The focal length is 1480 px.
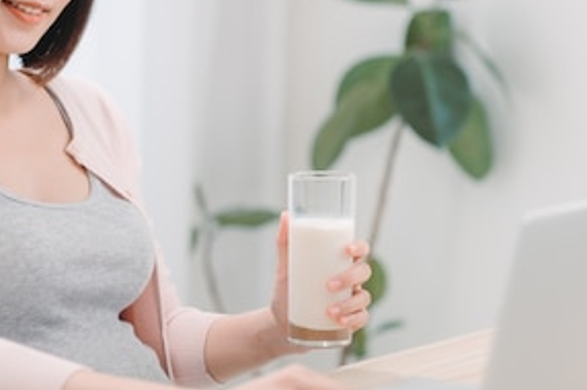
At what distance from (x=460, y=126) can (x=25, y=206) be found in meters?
1.53

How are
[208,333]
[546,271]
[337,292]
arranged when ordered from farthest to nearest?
[208,333] → [337,292] → [546,271]

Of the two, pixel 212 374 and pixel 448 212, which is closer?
pixel 212 374

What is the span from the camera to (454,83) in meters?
2.97

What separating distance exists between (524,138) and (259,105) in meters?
0.68

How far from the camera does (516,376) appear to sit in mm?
1033

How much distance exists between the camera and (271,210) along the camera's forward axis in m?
3.31

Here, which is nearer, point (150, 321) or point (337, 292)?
point (337, 292)

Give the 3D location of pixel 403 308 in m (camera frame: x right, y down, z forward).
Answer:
(0.25, 0.26, 3.38)

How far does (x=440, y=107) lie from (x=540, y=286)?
1.93 meters

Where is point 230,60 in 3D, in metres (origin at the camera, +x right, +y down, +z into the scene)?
(-0.15, -0.31, 3.45)

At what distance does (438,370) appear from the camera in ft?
4.89

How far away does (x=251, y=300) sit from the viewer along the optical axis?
11.8 feet

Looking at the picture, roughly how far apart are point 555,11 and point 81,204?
167 cm

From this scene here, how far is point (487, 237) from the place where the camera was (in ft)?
10.6

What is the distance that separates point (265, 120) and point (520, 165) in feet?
2.15

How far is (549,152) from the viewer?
3.08 m

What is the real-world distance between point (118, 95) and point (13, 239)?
1.50 m

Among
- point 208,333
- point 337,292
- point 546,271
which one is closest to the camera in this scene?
point 546,271

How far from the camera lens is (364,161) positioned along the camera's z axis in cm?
342

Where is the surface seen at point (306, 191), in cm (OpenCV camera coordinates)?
(1, 0, 132)

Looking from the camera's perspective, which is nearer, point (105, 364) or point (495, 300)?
point (105, 364)

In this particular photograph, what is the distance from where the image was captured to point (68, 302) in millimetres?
1543
